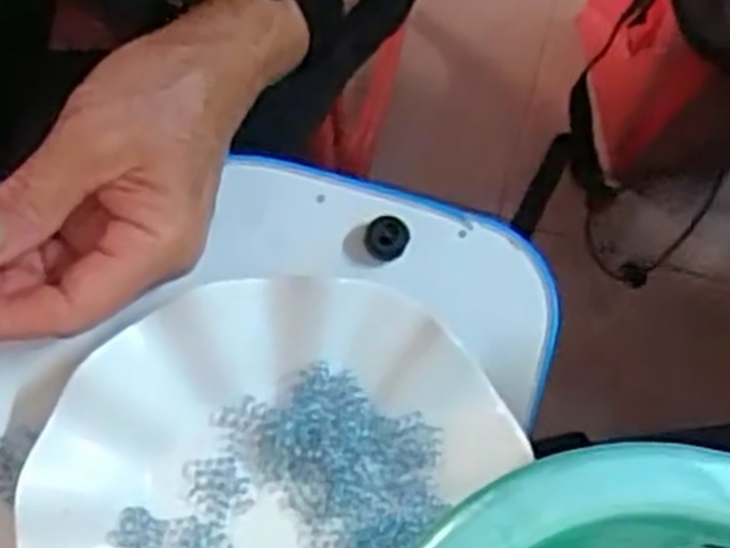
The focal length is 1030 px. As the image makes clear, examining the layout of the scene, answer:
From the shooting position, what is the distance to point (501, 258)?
16.33 inches

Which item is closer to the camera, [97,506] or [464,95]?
[97,506]

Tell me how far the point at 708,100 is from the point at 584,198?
155 millimetres

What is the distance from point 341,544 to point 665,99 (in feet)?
2.57

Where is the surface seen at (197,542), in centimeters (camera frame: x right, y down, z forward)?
(-6.2, 9.9, 37.7)

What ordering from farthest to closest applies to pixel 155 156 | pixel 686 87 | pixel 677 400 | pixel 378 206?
pixel 677 400, pixel 686 87, pixel 378 206, pixel 155 156

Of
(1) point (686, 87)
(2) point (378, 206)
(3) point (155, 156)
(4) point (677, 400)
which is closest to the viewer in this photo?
(3) point (155, 156)

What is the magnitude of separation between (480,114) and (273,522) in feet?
2.79

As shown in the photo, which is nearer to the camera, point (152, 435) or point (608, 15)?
point (152, 435)

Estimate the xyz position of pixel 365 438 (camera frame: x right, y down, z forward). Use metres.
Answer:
(0.000, 0.062, 0.386)

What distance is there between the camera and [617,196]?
1067 mm

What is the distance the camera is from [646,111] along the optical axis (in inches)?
41.62

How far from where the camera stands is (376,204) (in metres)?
0.41

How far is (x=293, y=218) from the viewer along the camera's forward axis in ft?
1.37

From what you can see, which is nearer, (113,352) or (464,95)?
(113,352)

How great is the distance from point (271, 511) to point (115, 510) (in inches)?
2.26

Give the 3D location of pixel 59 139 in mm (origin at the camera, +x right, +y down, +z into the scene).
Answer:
(-105, -46, 353)

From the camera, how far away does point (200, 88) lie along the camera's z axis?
0.36 meters

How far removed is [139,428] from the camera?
37.9 centimetres

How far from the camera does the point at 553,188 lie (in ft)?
3.65

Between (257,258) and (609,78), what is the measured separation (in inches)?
29.81

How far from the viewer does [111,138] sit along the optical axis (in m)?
0.35

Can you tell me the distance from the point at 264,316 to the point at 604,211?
2.468ft
